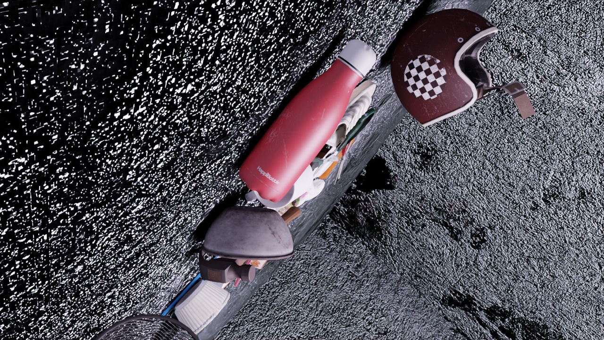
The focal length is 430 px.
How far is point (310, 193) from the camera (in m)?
1.030
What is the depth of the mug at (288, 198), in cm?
73.0
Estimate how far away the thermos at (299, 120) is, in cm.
57.6
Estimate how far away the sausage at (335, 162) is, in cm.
117.7
